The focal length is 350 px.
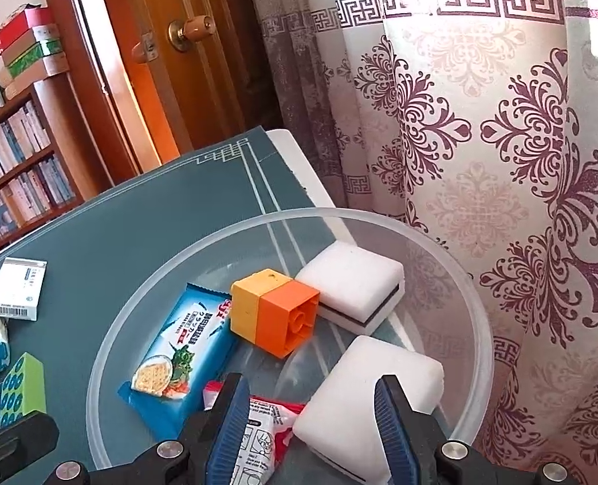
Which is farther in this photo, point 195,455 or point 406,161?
point 406,161

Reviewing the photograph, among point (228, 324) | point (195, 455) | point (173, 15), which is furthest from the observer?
point (173, 15)

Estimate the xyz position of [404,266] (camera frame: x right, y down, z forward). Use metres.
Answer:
(0.065, 0.014, 0.211)

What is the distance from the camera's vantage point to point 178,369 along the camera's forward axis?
18.2 cm

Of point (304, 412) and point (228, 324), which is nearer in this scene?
point (304, 412)

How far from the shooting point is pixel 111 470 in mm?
66

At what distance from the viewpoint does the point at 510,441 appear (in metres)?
0.185

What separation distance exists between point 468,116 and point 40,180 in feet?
5.062

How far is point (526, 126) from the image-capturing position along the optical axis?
23.0cm

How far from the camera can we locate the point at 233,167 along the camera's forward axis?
458 millimetres

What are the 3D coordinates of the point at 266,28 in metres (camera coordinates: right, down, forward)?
(-0.085, -0.540, 0.761)

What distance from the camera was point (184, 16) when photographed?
1.928ft

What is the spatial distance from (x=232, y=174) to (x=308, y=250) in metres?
0.220

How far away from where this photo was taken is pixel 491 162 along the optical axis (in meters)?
0.257

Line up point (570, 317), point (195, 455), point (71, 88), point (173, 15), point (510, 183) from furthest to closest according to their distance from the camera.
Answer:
point (71, 88) > point (173, 15) > point (510, 183) > point (570, 317) > point (195, 455)

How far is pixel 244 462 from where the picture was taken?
12.4cm

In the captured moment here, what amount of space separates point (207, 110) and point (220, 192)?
0.369 m

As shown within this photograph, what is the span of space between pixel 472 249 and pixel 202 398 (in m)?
0.273

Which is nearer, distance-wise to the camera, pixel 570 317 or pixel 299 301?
pixel 570 317

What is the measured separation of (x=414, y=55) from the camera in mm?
240

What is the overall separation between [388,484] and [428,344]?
3.14 inches

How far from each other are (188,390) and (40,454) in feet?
0.293

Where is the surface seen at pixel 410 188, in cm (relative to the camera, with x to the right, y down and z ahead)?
(10.7, -5.4, 32.7)
